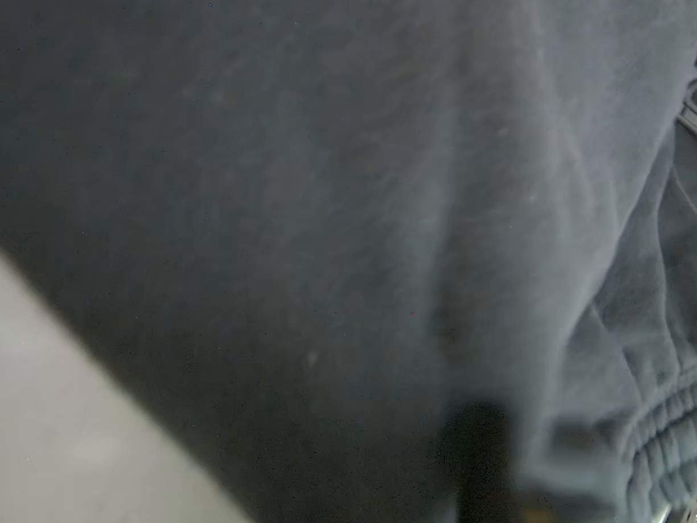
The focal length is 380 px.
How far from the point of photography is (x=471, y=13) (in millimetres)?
67

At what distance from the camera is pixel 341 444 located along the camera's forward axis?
90 mm

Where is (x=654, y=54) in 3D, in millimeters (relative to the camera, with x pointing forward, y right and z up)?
(97, 93, 59)

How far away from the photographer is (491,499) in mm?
78

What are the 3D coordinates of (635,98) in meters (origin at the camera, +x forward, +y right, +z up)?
(0.097, 0.085, 0.045)

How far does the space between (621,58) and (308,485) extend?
12.8cm

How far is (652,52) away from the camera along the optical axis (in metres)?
0.097

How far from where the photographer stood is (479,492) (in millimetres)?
93

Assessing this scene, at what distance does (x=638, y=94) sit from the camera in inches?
3.83

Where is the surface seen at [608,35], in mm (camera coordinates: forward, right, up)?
(87, 69, 56)

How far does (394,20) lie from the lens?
6.7cm

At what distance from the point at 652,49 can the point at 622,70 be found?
0.018 meters

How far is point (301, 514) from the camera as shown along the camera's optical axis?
0.304 ft

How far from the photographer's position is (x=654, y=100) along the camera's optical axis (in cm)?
10.2
